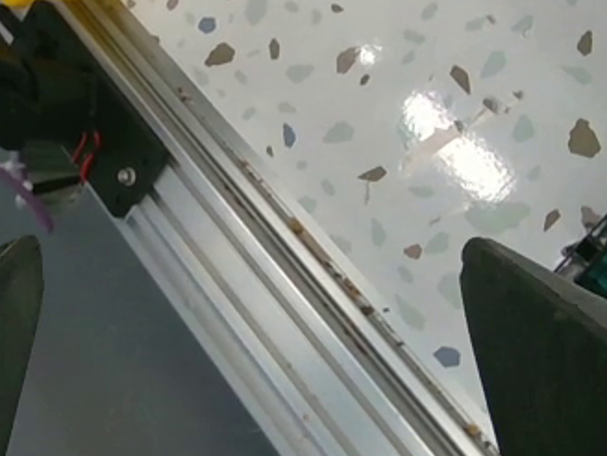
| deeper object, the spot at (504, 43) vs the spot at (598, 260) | the spot at (504, 43) |
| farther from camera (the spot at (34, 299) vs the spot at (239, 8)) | the spot at (239, 8) |
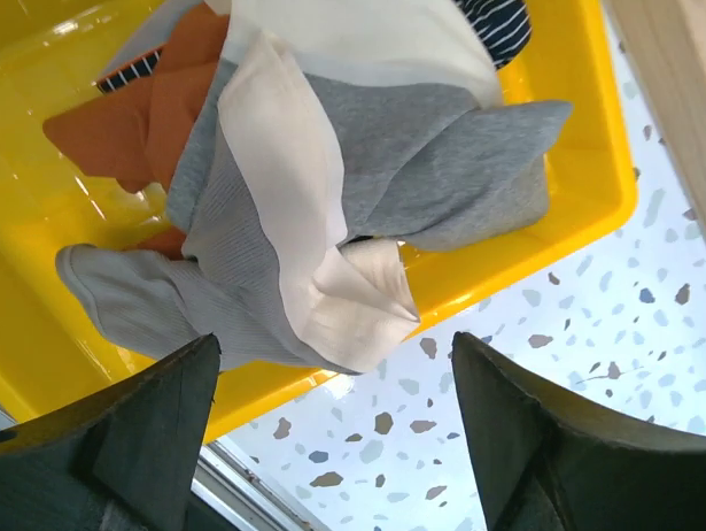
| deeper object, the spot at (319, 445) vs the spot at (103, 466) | the spot at (319, 445) |
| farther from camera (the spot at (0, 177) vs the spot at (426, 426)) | the spot at (426, 426) |
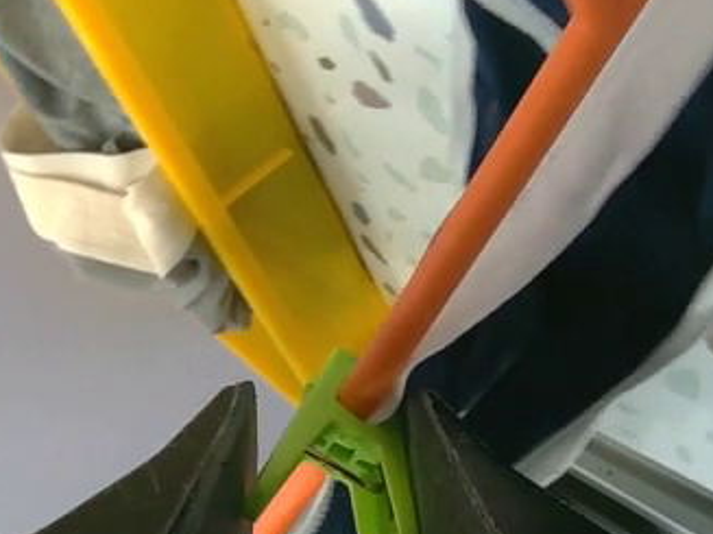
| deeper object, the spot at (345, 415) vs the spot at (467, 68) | the spot at (467, 68) |
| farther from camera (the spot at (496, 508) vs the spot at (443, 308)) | the spot at (443, 308) |
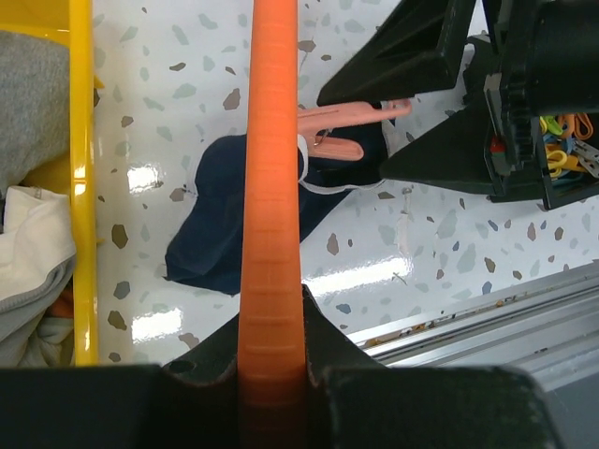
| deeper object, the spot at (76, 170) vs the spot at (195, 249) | the spot at (195, 249) |
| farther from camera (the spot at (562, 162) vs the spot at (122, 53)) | the spot at (562, 162) |
